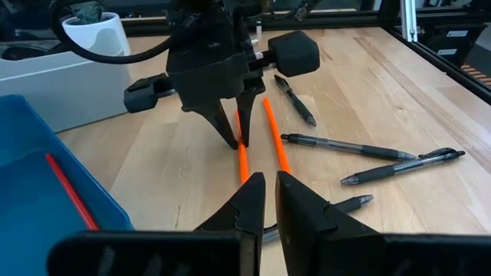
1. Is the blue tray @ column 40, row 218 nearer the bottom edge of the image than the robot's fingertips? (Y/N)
Y
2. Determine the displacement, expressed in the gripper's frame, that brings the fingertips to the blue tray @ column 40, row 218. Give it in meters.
0.20 to the left, 0.08 down, 0.09 forward
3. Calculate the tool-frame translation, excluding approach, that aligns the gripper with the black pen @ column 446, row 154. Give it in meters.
0.19 to the right, 0.04 down
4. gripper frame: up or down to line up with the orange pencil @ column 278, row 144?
down
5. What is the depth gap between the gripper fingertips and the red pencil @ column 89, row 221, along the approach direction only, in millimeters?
76
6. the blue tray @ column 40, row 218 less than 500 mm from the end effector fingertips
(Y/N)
Y
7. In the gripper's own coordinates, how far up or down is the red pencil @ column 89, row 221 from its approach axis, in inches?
3 down
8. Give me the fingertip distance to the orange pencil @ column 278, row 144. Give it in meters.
0.17
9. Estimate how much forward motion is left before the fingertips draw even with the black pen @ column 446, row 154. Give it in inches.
5
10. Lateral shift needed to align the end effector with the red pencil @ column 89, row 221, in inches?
6 to the left
